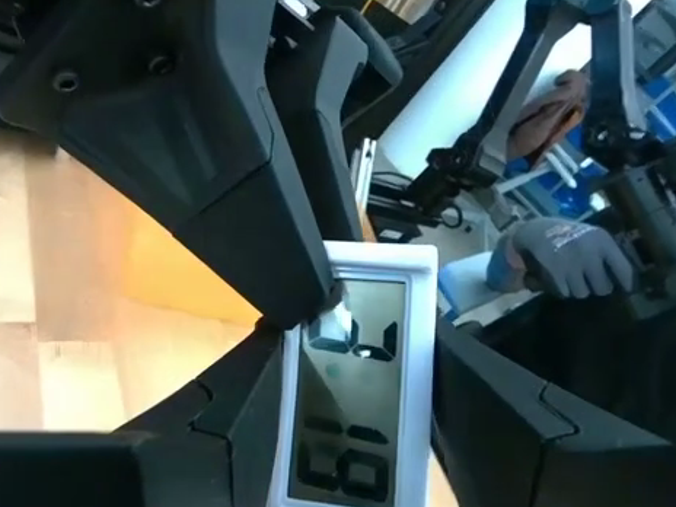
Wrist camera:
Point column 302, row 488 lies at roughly 4 inches from the camera.
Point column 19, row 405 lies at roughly 10 inches from the camera.
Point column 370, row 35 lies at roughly 6 inches from the camera.
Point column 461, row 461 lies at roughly 3 inches from the camera.
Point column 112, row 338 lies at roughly 13 inches from the camera.
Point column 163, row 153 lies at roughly 4 inches from the camera.
